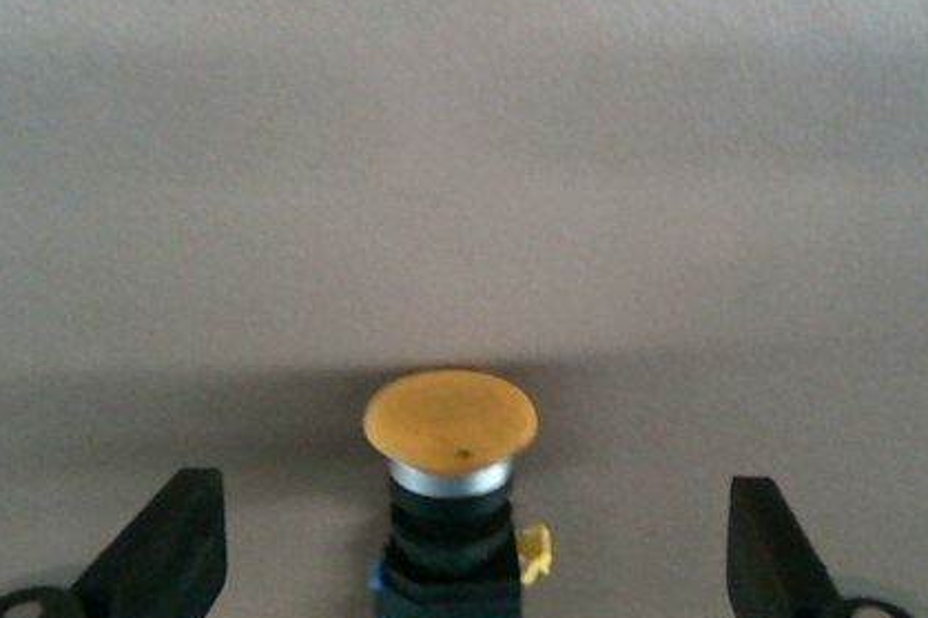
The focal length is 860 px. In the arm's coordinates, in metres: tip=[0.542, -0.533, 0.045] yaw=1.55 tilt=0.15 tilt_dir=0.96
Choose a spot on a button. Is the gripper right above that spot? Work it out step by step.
Button: pixel (450, 534)
Spot straight below the gripper: (472, 475)
Gap right in the image: about -0.006 m
Gap up in the image: about -0.017 m
Image right, in the arm's axes = (cos(yaw), sin(yaw)) = (cos(1.55), sin(1.55)) = (0.021, 1.000)
Image up, in the arm's axes = (-sin(yaw), cos(yaw)) = (-1.000, 0.021)
Move = gap right * image right + gap up * image up = -0.006 * (0.021, 1.000) + (-0.017) * (-1.000, 0.021) = (0.017, -0.006) m
Target = tip + move = (0.542, -0.533) + (0.017, -0.006) = (0.559, -0.539) m
Length of the move = sqrt(0.017^2 + (-0.006)^2) = 0.018 m
Lined up (within 0.02 m)? 0.018 < 0.02, so yes
